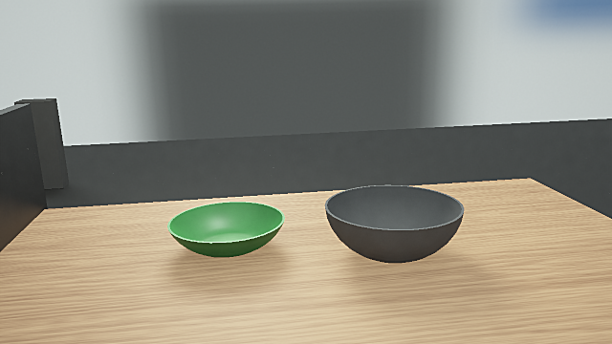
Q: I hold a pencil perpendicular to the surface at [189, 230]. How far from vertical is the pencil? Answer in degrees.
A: 43
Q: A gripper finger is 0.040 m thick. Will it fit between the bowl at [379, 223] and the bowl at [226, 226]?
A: yep
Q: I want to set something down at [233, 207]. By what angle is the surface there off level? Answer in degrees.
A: 60
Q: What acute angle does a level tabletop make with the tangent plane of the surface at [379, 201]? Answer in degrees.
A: 67
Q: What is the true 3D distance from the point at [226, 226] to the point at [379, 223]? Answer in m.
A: 0.215
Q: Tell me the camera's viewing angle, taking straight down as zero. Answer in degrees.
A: 75
